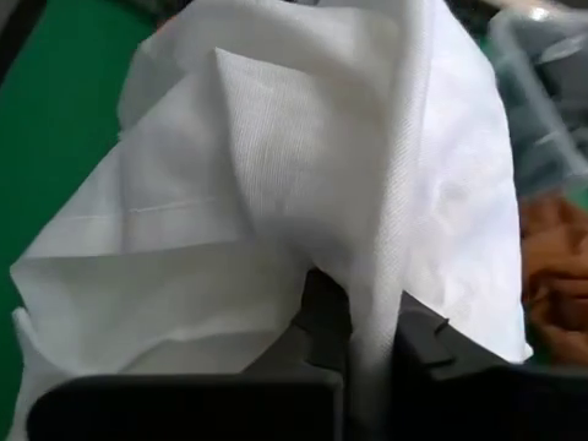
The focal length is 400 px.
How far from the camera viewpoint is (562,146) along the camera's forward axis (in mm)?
326

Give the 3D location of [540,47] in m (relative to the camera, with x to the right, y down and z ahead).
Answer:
(0.265, -0.186, 0.408)

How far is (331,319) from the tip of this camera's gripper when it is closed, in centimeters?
3.3

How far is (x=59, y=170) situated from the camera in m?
0.342

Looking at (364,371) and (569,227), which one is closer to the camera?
(364,371)

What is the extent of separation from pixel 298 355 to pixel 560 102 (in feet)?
1.507

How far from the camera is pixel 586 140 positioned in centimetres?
38.2

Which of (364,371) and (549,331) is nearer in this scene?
(364,371)

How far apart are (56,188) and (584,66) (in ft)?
1.755

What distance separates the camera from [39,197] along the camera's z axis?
1.078ft

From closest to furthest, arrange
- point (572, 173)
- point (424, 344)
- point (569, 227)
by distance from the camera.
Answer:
point (424, 344) < point (572, 173) < point (569, 227)

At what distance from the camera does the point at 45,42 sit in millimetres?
389

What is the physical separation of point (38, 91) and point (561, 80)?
1.703ft

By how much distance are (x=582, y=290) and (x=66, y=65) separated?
1.840ft

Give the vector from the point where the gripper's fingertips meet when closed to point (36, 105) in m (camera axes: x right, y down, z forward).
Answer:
(-0.244, -0.121, 0.251)

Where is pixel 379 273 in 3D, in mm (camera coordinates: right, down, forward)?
(17, 11, 78)

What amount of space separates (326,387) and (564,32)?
51.7cm

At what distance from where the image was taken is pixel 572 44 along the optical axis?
40.9 centimetres

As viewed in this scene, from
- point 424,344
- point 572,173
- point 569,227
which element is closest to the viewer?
point 424,344

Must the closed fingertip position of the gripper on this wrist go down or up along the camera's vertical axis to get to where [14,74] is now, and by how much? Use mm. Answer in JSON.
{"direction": "up", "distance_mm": 151}

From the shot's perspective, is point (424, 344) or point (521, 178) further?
point (521, 178)

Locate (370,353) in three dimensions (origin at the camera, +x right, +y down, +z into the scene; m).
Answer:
(0.015, 0.025, 0.074)

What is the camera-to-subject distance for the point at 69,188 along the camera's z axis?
339mm

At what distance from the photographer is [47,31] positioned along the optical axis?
0.395m

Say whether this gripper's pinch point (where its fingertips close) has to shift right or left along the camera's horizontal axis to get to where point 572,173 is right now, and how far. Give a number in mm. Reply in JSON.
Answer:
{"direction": "right", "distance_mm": 228}

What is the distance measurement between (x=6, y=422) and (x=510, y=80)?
48.2 cm

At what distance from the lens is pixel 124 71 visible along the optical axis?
40.4cm
